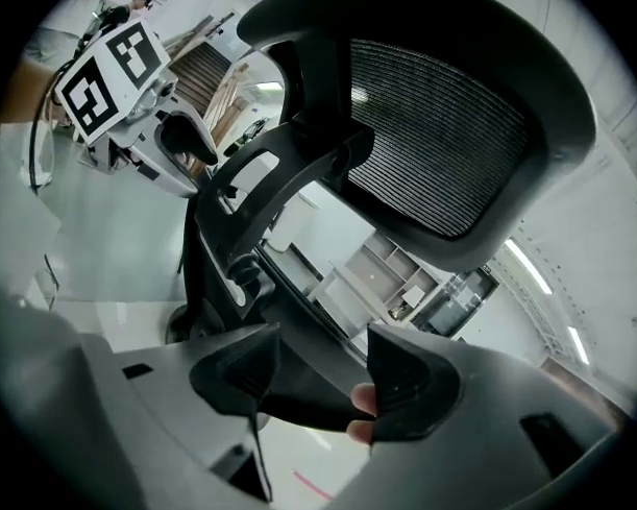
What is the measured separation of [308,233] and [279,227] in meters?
0.44

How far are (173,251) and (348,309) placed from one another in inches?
67.86

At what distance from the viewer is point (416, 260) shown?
4.800 feet

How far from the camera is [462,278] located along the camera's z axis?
127.23 inches

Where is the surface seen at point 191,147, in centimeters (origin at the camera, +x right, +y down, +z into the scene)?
(-17.5, -14.6, 15.4)

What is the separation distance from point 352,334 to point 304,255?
3.823 ft

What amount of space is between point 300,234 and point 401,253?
133.1cm

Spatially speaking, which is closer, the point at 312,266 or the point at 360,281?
the point at 360,281

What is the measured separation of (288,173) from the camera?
10.4 cm

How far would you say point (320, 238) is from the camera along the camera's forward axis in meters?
2.05

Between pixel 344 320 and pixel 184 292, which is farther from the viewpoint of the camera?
pixel 344 320

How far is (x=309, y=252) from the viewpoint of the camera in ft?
6.92

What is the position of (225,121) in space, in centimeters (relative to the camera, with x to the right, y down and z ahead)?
(-113.5, -161.9, 139.4)

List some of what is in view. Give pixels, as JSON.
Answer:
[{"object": "chair", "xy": [430, 108]}]

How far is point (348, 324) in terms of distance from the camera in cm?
170.4

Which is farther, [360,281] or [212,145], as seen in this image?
[360,281]

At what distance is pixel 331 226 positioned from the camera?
198.9 cm

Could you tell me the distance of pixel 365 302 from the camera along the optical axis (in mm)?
1327
